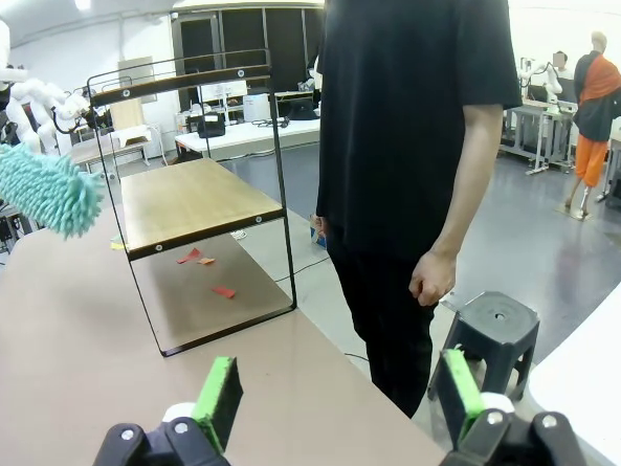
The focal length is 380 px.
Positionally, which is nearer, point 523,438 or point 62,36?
point 523,438

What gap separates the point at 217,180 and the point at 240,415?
39.6cm

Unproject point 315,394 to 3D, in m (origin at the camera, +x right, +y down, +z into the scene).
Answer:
(0.005, 0.184, 0.403)

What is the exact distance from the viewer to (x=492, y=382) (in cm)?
105.4

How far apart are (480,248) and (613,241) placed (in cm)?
122.8

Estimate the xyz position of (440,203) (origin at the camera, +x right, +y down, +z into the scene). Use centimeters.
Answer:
(22.6, -5.3, 63.1)

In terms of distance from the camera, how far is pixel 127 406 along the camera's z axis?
389mm

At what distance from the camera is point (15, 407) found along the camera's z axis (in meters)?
0.365

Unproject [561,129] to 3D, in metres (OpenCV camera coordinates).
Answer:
(3.175, -1.356, 3.912)

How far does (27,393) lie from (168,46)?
651.8 cm

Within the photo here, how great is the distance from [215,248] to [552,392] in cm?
65.4

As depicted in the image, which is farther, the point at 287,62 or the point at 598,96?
the point at 287,62

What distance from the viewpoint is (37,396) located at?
39.1 cm

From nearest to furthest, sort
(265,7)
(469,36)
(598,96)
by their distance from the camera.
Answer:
1. (469,36)
2. (598,96)
3. (265,7)

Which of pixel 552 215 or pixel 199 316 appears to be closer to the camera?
pixel 199 316

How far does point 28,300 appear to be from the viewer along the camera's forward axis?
0.617 m

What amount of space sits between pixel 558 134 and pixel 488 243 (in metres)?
2.722

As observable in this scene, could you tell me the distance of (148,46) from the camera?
17.588ft

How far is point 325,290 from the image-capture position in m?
2.074

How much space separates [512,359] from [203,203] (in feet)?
3.379

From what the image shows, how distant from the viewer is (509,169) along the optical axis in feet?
12.981

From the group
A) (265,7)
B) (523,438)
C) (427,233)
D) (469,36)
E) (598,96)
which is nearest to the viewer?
(523,438)

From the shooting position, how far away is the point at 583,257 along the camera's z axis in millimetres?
2126
